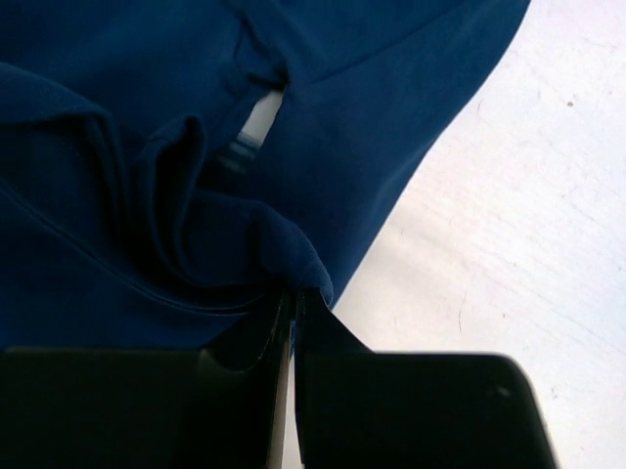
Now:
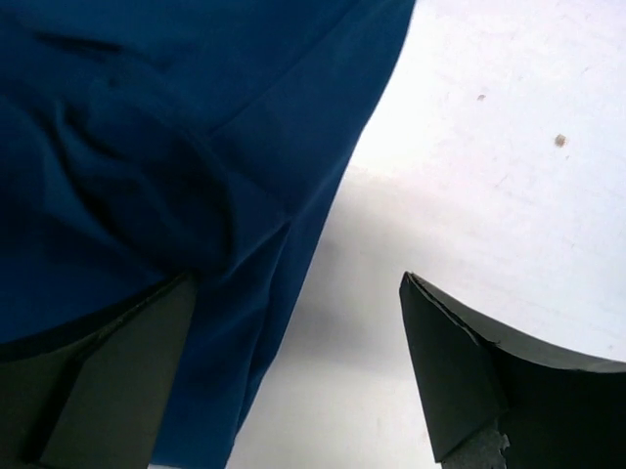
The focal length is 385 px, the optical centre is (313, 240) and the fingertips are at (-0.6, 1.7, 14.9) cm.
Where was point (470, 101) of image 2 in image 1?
[559, 105]
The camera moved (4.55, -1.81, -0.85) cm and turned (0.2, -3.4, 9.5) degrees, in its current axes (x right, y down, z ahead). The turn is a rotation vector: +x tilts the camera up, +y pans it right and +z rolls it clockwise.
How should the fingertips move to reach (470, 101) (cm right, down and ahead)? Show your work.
Same point in image 1: (559, 105)
Lens distortion: small
Without the rotation = (559, 105) rotated by (-0.2, 3.4, -9.5) degrees = (565, 59)
Parallax in x = 565 − 470 = 95 px
Pixels from centre = 565 − 313 = 252 px
Depth = (focal length × move right − pixels from centre × move ahead) ÷ parallax = (385 × 4.55 − 252 × (-0.85)) ÷ 95 = (1751.75 − (-214.2)) ÷ 95 = 1965.95 ÷ 95 = 20.7 cm
Right of the camera ≈ 8.5 cm
Down from the camera ≈ -7.6 cm
From the fingertips = (right, down, depth) − fingertips = (8.5, -7.6, 20.7) − (-0.6, 1.7, 14.9) = (9.1, -9.3, 5.8) cm
Between the fingers? no
